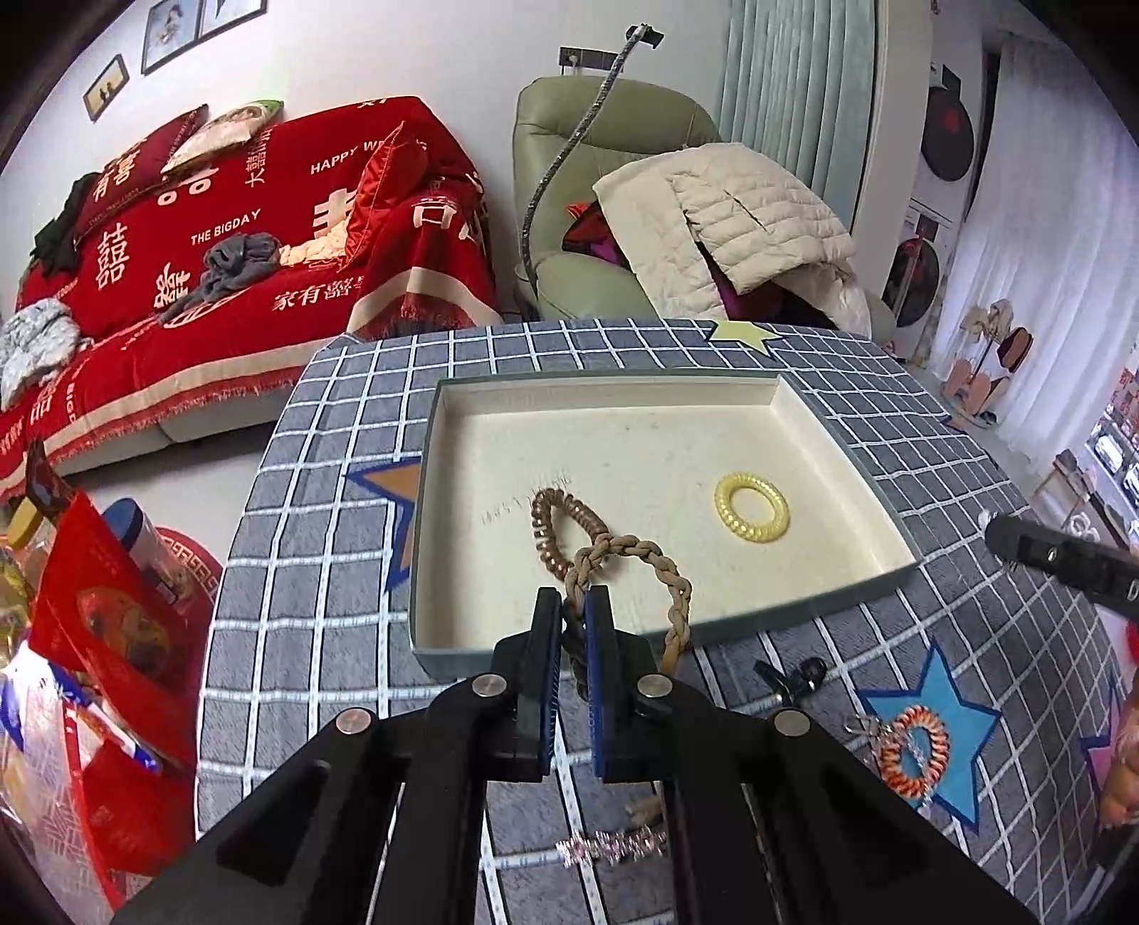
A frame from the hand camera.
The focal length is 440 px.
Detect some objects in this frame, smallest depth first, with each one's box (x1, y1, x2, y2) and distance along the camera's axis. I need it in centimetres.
- black hair clip: [753, 657, 827, 709], 17.7 cm
- brown coiled hair tie: [531, 487, 610, 582], 24.6 cm
- yellow coiled hair tie: [714, 472, 790, 543], 25.4 cm
- white shallow box: [409, 371, 920, 680], 31.0 cm
- cream puffer jacket: [594, 143, 871, 338], 60.2 cm
- green leather armchair: [513, 75, 720, 320], 99.0 cm

